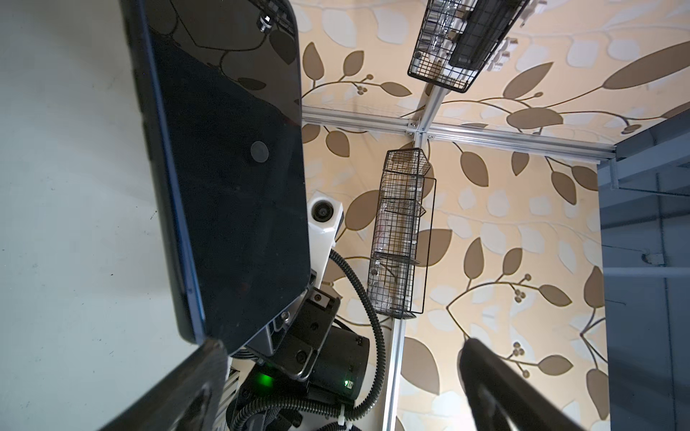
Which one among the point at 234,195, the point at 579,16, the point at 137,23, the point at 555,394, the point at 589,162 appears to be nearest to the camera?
the point at 137,23

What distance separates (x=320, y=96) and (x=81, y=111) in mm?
558

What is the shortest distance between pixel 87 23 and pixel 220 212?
28.3cm

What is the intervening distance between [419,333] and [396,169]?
16.66 inches

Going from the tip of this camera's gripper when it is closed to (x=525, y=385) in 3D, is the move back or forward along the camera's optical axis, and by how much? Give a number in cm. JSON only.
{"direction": "back", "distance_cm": 2.6}

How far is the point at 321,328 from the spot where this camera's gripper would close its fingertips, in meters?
0.103

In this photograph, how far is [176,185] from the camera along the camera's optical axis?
3.07 inches

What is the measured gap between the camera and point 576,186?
701mm

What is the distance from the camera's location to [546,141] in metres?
0.701

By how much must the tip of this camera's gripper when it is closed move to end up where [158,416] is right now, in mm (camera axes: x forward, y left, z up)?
(-33, 46, 3)

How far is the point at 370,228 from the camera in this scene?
711 mm

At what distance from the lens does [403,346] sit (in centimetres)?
63.0

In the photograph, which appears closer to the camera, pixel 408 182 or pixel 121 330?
pixel 121 330

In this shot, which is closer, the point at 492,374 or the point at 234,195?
the point at 492,374

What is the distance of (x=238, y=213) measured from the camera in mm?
102

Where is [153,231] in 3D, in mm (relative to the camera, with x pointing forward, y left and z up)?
(321, 256, -19)

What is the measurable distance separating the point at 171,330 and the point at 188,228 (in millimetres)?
403

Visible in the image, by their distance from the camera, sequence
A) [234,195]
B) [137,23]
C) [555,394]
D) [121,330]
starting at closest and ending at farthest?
1. [137,23]
2. [234,195]
3. [121,330]
4. [555,394]

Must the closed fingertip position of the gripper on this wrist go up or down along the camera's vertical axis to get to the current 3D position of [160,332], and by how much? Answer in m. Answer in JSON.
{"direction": "down", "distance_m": 0.111}

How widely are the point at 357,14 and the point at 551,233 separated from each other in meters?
0.724

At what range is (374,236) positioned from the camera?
1.875 ft

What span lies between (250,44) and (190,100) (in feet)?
0.136

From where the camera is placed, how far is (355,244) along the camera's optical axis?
70.4 cm

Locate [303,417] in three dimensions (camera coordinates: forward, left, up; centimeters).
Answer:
(25.3, 4.4, -19.8)

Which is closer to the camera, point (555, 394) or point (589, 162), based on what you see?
point (555, 394)

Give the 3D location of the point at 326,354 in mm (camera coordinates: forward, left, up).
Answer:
(234, 17, -126)

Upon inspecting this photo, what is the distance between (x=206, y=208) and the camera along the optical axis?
0.088 m
